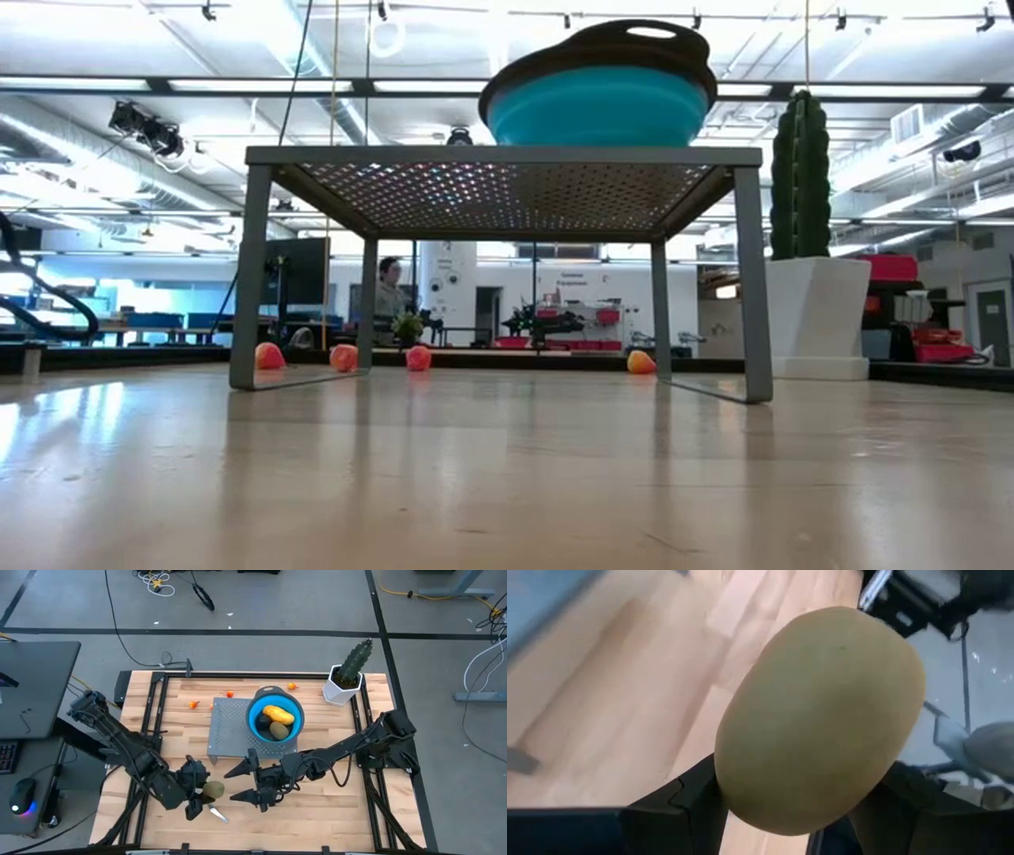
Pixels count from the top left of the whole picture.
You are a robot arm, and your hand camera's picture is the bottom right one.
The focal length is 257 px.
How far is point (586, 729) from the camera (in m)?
0.26
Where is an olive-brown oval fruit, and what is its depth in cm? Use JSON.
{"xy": [819, 721], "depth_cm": 6.2}
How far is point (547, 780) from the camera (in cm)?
23.5
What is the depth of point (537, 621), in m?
0.14
